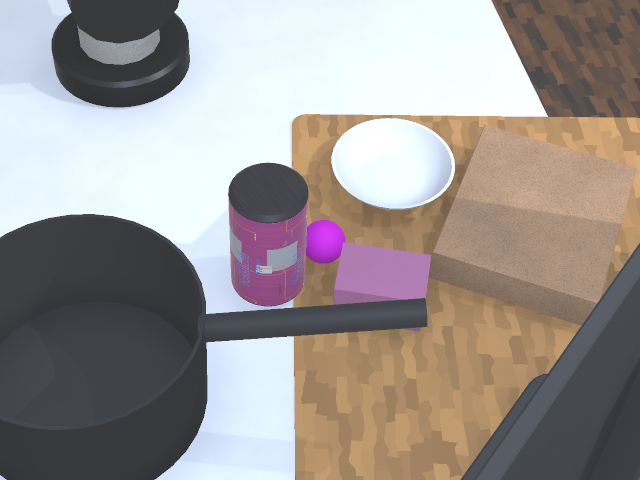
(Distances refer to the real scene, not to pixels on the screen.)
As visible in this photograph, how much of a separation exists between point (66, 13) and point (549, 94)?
1534 millimetres

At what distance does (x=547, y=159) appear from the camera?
1.118 metres

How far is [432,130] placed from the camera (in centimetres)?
119.1

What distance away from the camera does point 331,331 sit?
2.904ft

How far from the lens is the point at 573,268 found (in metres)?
1.036

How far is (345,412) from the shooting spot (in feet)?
3.212

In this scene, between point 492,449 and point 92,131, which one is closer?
point 492,449

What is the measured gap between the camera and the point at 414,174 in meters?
1.147

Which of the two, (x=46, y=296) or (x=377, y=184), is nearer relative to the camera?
(x=46, y=296)

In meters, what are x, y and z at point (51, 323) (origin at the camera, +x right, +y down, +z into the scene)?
(-0.232, 0.072, 1.022)

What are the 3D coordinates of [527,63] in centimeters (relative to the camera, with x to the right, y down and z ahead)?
(46.7, -39.8, 266.7)

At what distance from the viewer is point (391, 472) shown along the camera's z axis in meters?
0.945

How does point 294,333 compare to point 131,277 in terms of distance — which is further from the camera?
point 131,277

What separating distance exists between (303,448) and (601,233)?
33.5cm

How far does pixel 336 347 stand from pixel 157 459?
19.1 cm

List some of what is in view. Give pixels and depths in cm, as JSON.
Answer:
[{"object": "ball", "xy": [324, 241], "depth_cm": 104.8}, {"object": "bowl", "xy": [393, 163], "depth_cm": 115.5}]

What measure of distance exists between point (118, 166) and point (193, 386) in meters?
0.322

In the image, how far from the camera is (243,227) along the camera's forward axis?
38.05 inches
